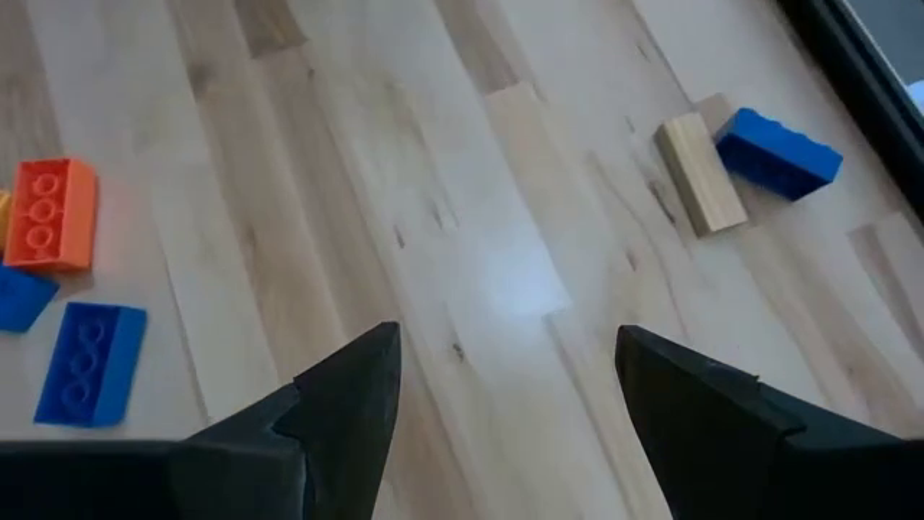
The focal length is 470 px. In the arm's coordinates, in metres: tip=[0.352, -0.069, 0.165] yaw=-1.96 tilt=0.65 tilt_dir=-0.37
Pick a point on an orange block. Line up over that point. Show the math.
Orange block: pixel (52, 215)
Going straight down, the gripper lands at: (489, 379)
Gap right in the picture ≈ -0.252 m
Gap up in the picture ≈ 0.088 m
Picture right, in the arm's axes = (cos(yaw), sin(yaw)) = (cos(-1.96), sin(-1.96)) = (-0.379, -0.925)
Picture up, in the arm's axes = (-sin(yaw), cos(yaw)) = (0.925, -0.379)
Move = gap right * picture right + gap up * picture up = -0.252 * (-0.379, -0.925) + 0.088 * (0.925, -0.379) = (0.177, 0.200) m
Target = tip + move = (0.352, -0.069) + (0.177, 0.200) = (0.529, 0.131) m
Length of the move = sqrt(0.177^2 + 0.200^2) = 0.267 m
Lined up to begin with (within 0.02 m)? 0.267 >= 0.02, so no
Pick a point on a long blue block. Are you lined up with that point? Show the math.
Long blue block: pixel (26, 291)
Going straight down, the gripper lands at: (489, 379)
Gap right in the picture ≈ -0.263 m
Gap up in the picture ≈ 0.045 m
Picture right, in the arm's axes = (cos(yaw), sin(yaw)) = (cos(-1.96), sin(-1.96)) = (-0.379, -0.925)
Picture up, in the arm's axes = (-sin(yaw), cos(yaw)) = (0.925, -0.379)
Move = gap right * picture right + gap up * picture up = -0.263 * (-0.379, -0.925) + 0.045 * (0.925, -0.379) = (0.141, 0.226) m
Target = tip + move = (0.352, -0.069) + (0.141, 0.226) = (0.493, 0.157) m
Length of the move = sqrt(0.141^2 + 0.226^2) = 0.266 m
Lined up (within 0.02 m)? 0.266 >= 0.02, so no
